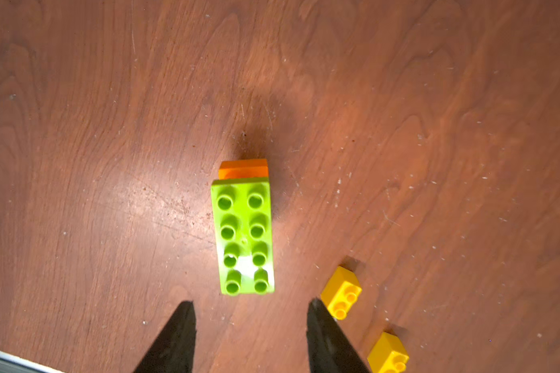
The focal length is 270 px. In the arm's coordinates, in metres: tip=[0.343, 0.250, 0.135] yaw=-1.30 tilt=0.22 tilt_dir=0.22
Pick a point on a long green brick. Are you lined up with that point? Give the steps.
Long green brick: at (240, 197)
Where the gripper would land: (254, 237)
Gap right in the image ≈ -0.008 m
Gap up in the image ≈ 0.021 m
Image right, in the arm's axes = (cos(yaw), sin(yaw)) = (cos(-1.30), sin(-1.30)) = (0.267, -0.964)
Image up, in the arm's axes = (-sin(yaw), cos(yaw)) = (0.964, 0.267)
Move = gap right × image right + gap up × image up = -0.008 × (0.267, -0.964) + 0.021 × (0.964, 0.267) = (0.018, 0.013) m
Target = tip + move = (0.343, 0.250) + (0.018, 0.013) = (0.361, 0.263) m
Distance to move = √(0.018² + 0.013²) = 0.022 m
Lined up (within 0.02 m)? 0.022 ≥ 0.02, so no
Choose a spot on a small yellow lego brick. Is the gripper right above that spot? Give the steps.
Small yellow lego brick: at (342, 289)
Where the gripper would land: (254, 237)
Gap right in the image ≈ 0.070 m
Gap up in the image ≈ -0.069 m
Image right, in the arm's axes = (cos(yaw), sin(yaw)) = (cos(-1.30), sin(-1.30)) = (0.267, -0.964)
Image up, in the arm's axes = (-sin(yaw), cos(yaw)) = (0.964, 0.267)
Move = gap right × image right + gap up × image up = 0.070 × (0.267, -0.964) + (-0.069) × (0.964, 0.267) = (-0.048, -0.086) m
Target = tip + move = (0.343, 0.250) + (-0.048, -0.086) = (0.295, 0.164) m
Distance to move = √((-0.048)² + (-0.086)²) = 0.098 m
Lined up (within 0.02 m)? 0.098 ≥ 0.02, so no
